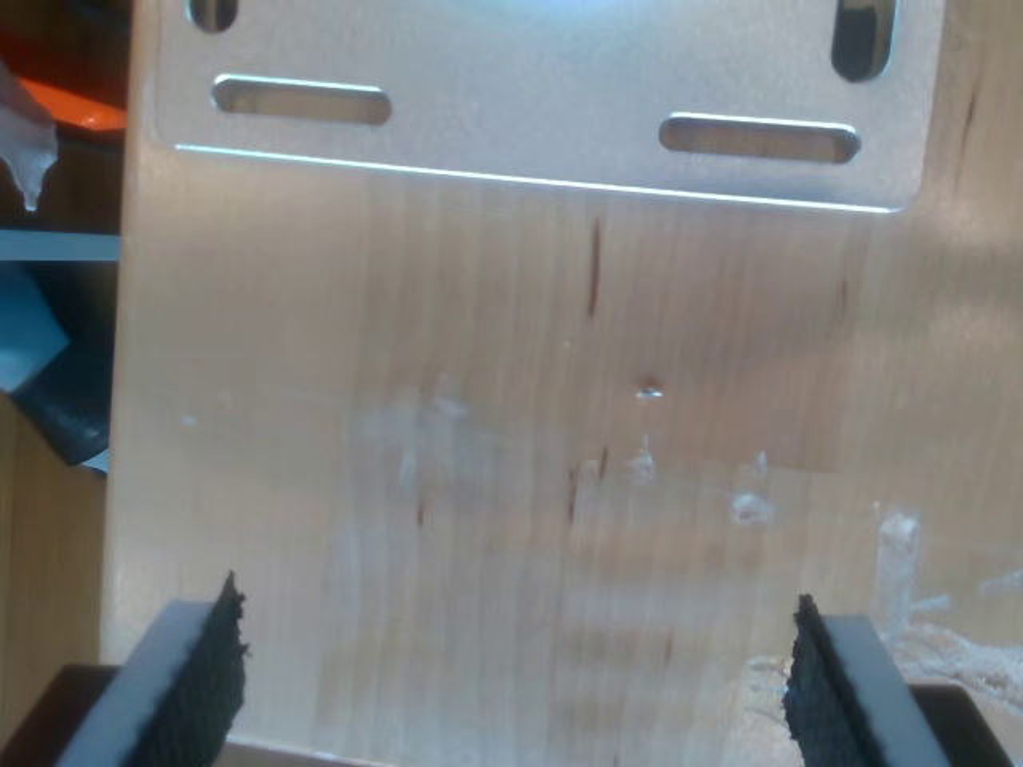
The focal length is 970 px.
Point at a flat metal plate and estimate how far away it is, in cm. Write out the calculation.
Location: (544, 112)
Opposite edges: (154, 107), (931, 107)
Apparent size = 931 - 154 = 777 px
True size ≈ 12.5 cm
Distance = focal length · true size / apparent size = 970 · 12.5 / 777 = 15.6 cm
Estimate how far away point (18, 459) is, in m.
1.003
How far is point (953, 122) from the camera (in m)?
0.152
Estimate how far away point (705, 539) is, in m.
0.166
